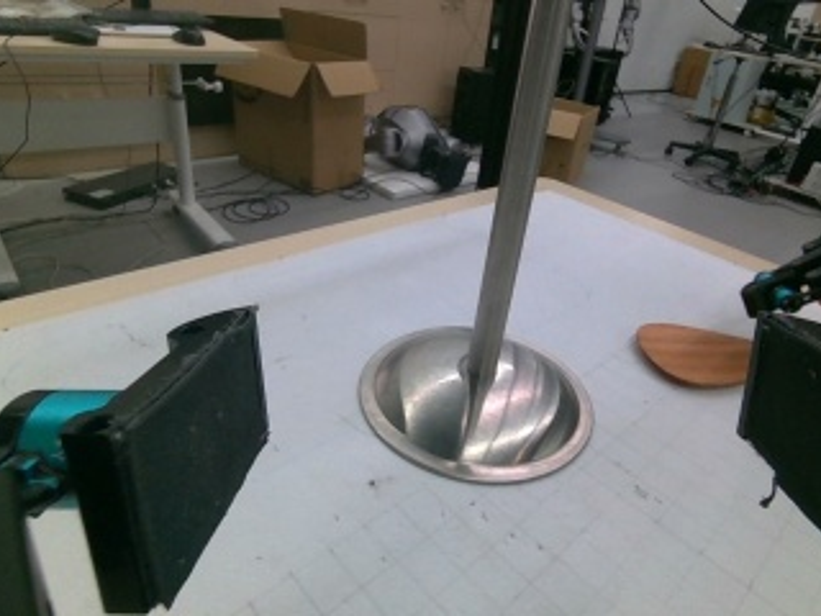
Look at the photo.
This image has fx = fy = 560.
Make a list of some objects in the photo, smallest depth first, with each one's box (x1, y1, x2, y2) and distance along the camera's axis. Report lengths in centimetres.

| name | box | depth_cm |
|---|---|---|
| metal pole | [467, 0, 570, 413] | 25.7 |
| metal bowl | [359, 329, 593, 483] | 34.6 |
| metal pole | [167, 64, 236, 249] | 184.5 |
| cardboard box | [218, 8, 377, 193] | 224.1 |
| cardboard box | [539, 98, 598, 182] | 275.0 |
| cardboard box | [672, 46, 711, 98] | 486.8 |

